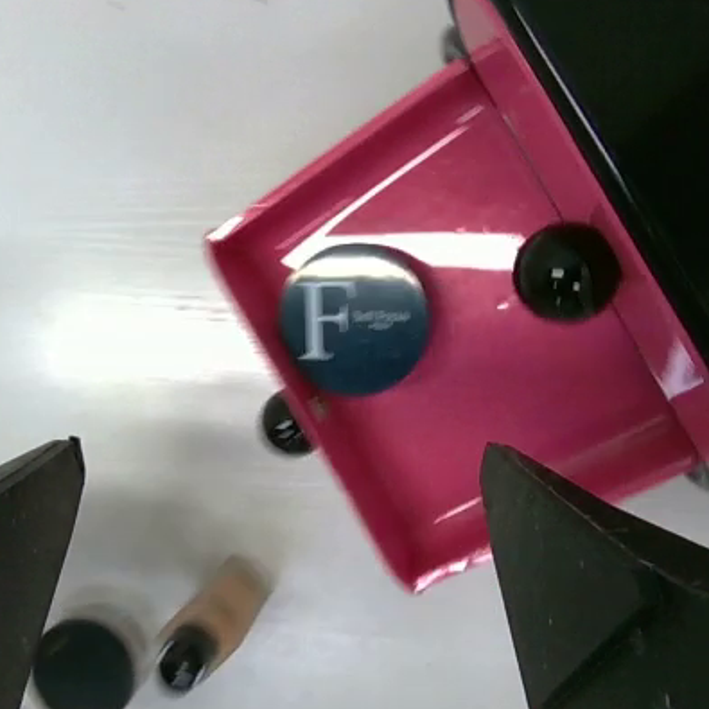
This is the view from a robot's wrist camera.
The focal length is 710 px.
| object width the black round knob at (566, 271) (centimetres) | 3 |
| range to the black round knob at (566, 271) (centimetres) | 20 |
